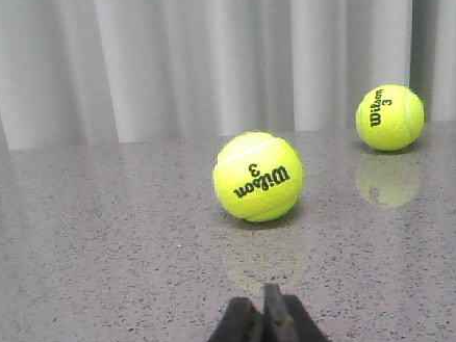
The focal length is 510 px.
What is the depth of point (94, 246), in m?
0.372
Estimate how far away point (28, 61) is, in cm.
61.5
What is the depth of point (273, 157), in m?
0.359
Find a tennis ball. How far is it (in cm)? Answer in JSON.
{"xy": [256, 175], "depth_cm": 35.5}
